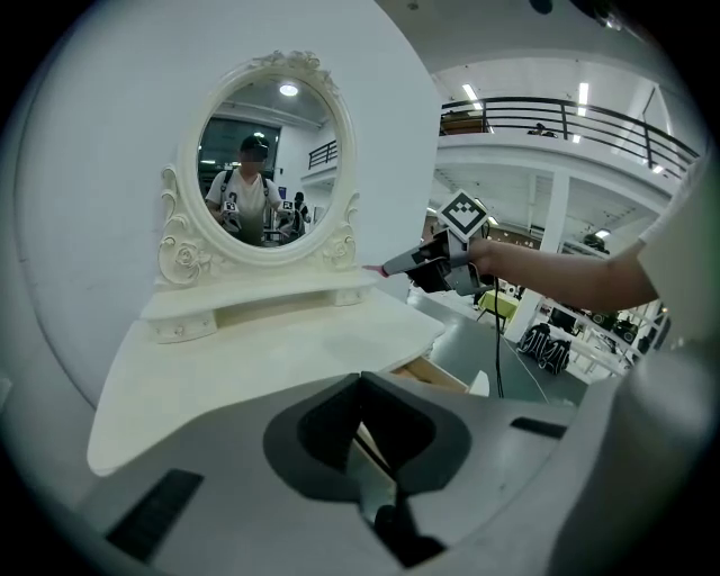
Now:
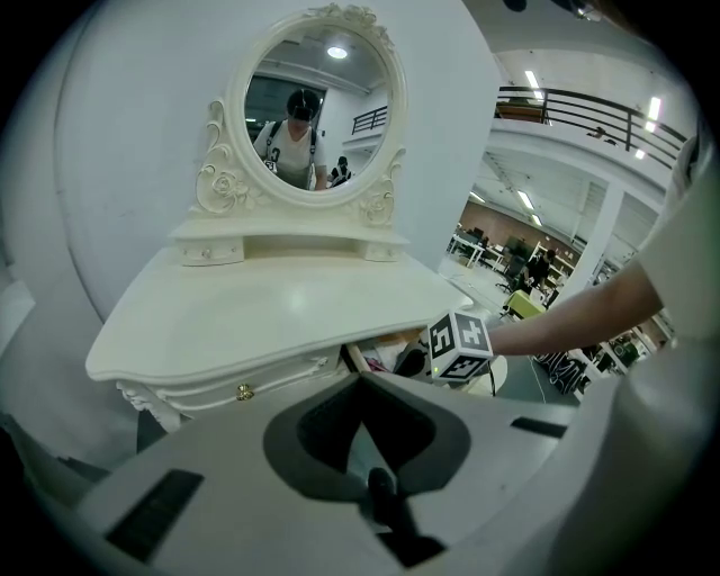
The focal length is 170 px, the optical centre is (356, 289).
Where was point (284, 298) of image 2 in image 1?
[264, 369]
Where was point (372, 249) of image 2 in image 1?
[342, 294]
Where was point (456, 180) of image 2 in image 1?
[410, 206]
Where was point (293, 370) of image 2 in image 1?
hidden
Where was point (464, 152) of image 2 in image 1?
[414, 181]
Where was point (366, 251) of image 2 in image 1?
[336, 297]
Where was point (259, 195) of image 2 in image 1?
[222, 261]
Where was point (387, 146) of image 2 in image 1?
[341, 192]
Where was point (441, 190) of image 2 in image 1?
[398, 222]
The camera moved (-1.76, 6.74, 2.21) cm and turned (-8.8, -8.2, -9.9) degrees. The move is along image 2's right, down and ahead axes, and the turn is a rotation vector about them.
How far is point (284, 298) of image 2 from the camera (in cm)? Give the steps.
In image 1: (264, 369)
Lens distortion: too large to triangulate
Depth by eye ≈ 33.6 cm
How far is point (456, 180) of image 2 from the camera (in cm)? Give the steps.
In image 1: (410, 206)
Lens distortion: too large to triangulate
Depth by eye ≈ 72.9 cm
